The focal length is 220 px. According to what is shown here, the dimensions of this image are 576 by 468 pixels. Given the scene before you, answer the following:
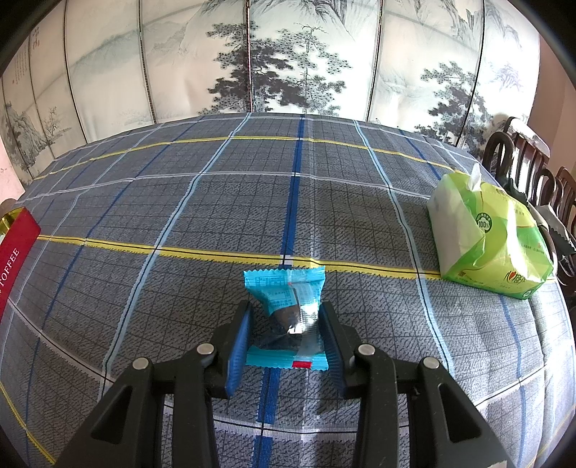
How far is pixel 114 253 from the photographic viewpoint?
154 mm

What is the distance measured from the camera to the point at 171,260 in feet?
0.497

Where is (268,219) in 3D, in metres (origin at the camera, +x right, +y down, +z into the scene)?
(-0.013, -0.025, 0.180)

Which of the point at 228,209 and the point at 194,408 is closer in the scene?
the point at 194,408

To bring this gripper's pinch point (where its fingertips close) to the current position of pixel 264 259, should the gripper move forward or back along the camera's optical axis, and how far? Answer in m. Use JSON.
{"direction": "forward", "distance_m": 0.024}

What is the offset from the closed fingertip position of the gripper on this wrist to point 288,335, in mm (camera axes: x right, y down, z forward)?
(1, 3, -32)

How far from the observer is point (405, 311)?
0.126m

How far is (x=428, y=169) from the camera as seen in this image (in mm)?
262

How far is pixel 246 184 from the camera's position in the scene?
211 millimetres

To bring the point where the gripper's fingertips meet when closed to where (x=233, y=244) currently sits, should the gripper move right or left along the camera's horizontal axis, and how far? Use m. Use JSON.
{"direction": "left", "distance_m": 0.038}

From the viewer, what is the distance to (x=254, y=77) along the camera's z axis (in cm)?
64.6

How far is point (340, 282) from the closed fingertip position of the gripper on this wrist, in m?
0.041

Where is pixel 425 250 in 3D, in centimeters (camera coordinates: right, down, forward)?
(12.1, 0.1, 16.1)

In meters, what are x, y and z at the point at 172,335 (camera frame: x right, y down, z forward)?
(-0.067, 0.052, 0.115)

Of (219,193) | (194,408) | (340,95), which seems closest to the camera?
(194,408)

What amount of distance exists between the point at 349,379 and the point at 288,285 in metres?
0.057

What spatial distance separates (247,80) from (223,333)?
892 mm

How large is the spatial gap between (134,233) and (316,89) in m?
0.851

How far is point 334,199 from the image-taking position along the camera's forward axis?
19.8 centimetres

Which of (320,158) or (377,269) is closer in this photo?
(377,269)

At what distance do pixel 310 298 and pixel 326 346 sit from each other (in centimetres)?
2.6

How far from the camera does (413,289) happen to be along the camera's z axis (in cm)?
13.7

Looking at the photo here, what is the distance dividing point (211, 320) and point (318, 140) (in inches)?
10.97

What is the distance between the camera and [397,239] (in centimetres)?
16.7

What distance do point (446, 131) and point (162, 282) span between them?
3.881 feet

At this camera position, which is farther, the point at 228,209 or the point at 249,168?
the point at 249,168

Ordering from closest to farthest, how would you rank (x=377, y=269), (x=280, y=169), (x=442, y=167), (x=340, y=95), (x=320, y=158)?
(x=377, y=269), (x=280, y=169), (x=320, y=158), (x=442, y=167), (x=340, y=95)
